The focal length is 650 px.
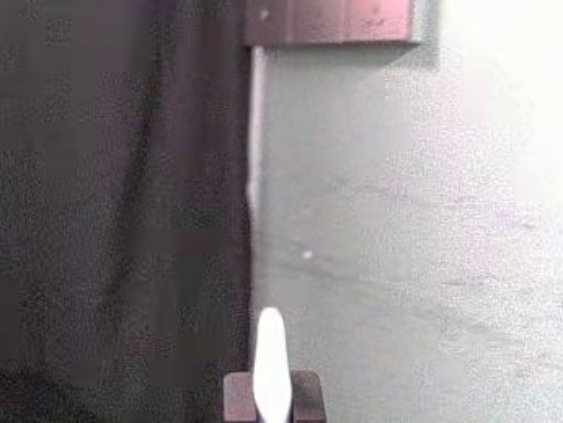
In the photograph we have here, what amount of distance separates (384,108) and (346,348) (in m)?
0.331

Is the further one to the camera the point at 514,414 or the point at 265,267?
the point at 265,267

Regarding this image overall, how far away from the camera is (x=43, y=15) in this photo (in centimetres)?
78.4

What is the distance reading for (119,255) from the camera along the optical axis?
0.923m

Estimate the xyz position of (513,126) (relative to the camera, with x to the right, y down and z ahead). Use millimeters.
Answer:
(255, -95, 727)

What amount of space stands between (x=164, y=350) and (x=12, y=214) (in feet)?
1.015

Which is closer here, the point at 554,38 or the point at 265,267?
the point at 554,38

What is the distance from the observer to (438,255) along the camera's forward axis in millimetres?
805

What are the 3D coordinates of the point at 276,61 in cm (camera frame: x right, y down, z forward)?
(-0.7, -21.9, 92.4)

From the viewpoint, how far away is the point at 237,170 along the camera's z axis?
3.097ft

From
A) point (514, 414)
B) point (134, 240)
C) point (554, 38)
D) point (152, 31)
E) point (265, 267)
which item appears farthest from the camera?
point (265, 267)

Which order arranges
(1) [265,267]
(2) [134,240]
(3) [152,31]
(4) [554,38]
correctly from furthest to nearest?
(1) [265,267]
(2) [134,240]
(3) [152,31]
(4) [554,38]

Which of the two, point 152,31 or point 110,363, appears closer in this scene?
point 152,31

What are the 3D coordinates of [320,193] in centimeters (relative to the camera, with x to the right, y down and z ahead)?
(5.3, -2.6, 90.6)

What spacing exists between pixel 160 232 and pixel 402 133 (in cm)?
37.3

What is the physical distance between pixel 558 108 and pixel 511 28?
10.2cm

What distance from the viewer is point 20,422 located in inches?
30.21

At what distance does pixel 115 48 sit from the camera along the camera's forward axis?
2.772 ft

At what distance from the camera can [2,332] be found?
870mm

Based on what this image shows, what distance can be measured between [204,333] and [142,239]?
17.3 cm

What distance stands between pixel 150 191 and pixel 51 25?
269mm

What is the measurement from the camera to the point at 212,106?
919 mm

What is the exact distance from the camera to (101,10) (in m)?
0.823
